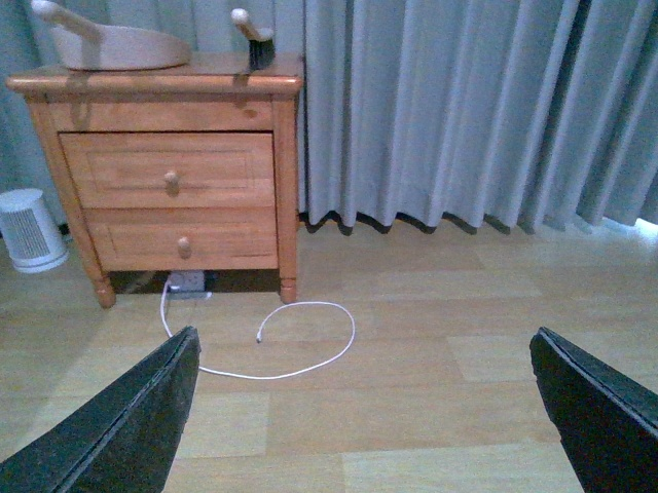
Q1. What's the range from the camera to point <194, 288> in metres? Digits only.
A1. 1.001

Q2. Quick check: how far is point <471, 292> from point <215, 280> in metres? Digits only.
A2. 0.659

Q3. Is it point <215, 280> or point <216, 458> that's farther from the camera?
A3. point <215, 280>

Q4. What is the distance between the camera and point <356, 439> in metres? Digits only.
A4. 0.680

Q5. What depth would a depth sensor at the camera report for point <205, 447> in metres? Digits only.
A5. 0.663

